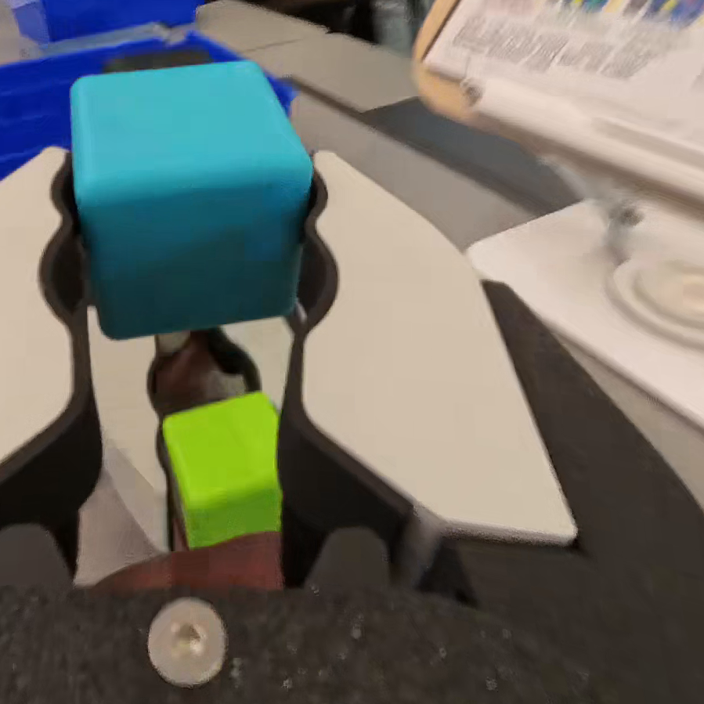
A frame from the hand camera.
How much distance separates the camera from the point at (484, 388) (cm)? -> Its depth is about 8.4 cm.
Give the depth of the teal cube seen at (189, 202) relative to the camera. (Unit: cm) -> Estimated at 10.3 cm.
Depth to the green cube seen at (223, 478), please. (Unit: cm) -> The green cube seen at (223, 478) sits about 21.9 cm away.
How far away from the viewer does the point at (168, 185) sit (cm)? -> I'd say 9.9 cm.
